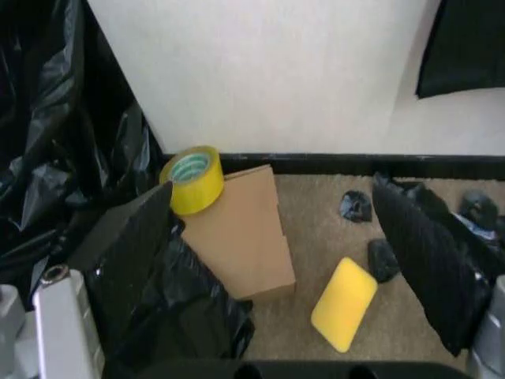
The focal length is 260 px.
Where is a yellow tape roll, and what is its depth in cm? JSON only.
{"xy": [192, 178], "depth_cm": 46.2}
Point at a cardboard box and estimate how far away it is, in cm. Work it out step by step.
Position in the image: (241, 232)
Endpoints: (192, 247), (281, 228)
Span in the image = √((281 - 192)² + (247 - 228)²) = 91 px
Physical span ≈ 16.7 cm
Distance from the camera = focal length × physical span / span in the image = 260 × 16.7 / 91 = 47.7 cm
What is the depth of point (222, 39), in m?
0.37
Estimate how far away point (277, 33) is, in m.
0.36
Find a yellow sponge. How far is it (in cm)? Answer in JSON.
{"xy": [345, 303], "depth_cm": 42.7}
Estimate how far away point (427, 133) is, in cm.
45.2
